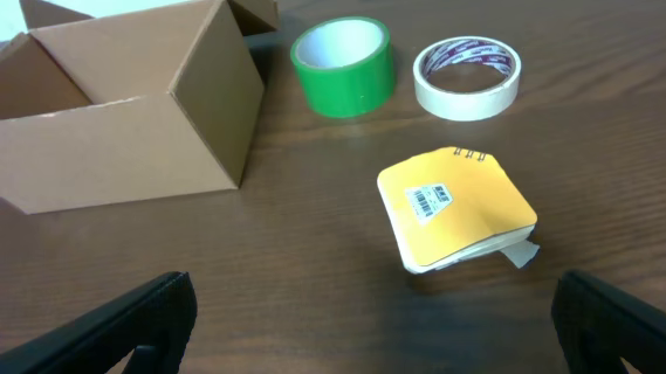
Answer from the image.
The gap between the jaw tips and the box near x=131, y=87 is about 0.38 metres.
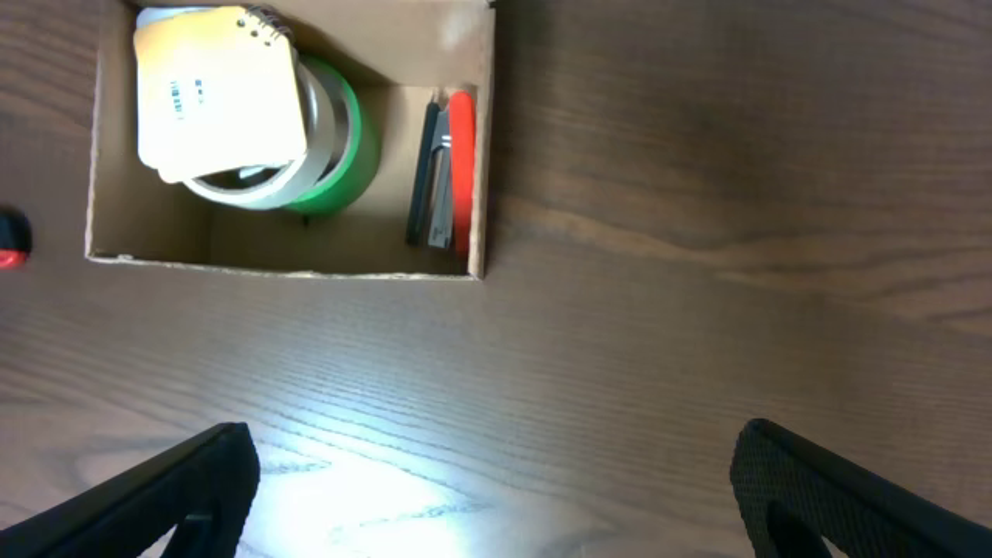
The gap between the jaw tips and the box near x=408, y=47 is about 0.26 metres.
